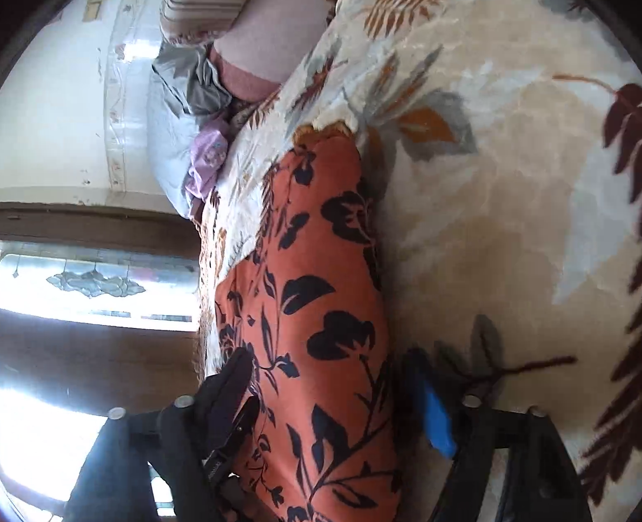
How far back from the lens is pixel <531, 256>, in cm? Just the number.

8

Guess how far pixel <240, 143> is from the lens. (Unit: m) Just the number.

0.52

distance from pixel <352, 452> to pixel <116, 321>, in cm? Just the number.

119

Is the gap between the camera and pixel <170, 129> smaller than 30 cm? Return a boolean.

False

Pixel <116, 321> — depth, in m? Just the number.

0.82

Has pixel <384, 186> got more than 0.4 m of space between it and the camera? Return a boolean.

False

